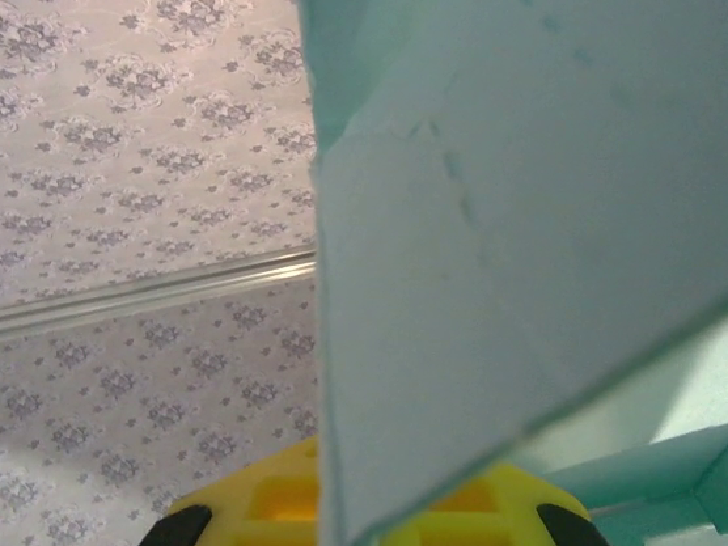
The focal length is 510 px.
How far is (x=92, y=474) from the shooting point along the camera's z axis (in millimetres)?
678

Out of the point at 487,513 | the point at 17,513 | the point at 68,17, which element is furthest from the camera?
the point at 17,513

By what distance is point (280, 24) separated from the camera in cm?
42.2

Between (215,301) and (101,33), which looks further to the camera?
(215,301)

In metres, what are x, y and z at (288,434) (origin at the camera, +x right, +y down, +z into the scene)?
(-0.101, 0.216, 0.695)

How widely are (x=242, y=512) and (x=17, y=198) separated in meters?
0.61

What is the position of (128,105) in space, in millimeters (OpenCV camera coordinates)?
(-216, -155, 465)

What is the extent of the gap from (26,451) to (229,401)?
0.28m

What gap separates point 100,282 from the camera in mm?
737

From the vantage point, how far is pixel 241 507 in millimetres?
65

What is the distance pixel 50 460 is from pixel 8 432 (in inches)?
2.98

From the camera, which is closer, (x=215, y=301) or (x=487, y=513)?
(x=487, y=513)

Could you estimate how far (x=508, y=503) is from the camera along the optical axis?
6.4 centimetres

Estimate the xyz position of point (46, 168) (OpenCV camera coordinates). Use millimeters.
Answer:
(-321, -106, 512)

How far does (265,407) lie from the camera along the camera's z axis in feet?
2.33

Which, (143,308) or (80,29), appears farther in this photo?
(143,308)

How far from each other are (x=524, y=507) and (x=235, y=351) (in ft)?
2.35

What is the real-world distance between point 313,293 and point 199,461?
276mm

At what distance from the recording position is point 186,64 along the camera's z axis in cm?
43.9

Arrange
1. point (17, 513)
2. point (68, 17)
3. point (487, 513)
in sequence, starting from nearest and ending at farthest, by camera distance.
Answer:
point (487, 513) < point (68, 17) < point (17, 513)

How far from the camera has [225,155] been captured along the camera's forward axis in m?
0.55

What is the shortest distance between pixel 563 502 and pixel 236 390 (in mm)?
699

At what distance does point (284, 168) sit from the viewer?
0.60 meters
